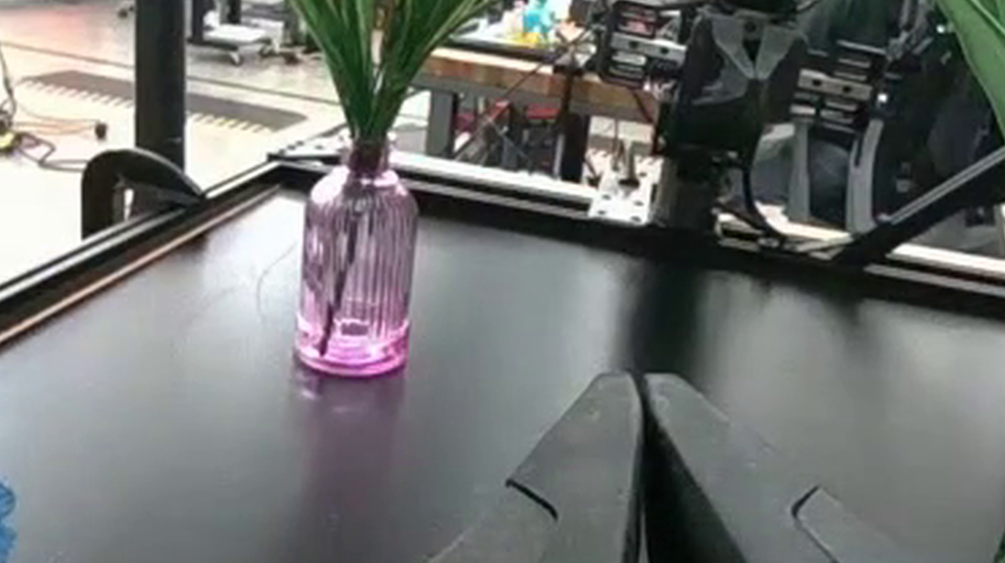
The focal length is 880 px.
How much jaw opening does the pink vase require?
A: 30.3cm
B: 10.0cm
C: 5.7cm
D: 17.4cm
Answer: C
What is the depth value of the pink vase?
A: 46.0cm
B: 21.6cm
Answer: A
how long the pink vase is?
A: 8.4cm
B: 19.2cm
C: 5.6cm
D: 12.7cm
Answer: D
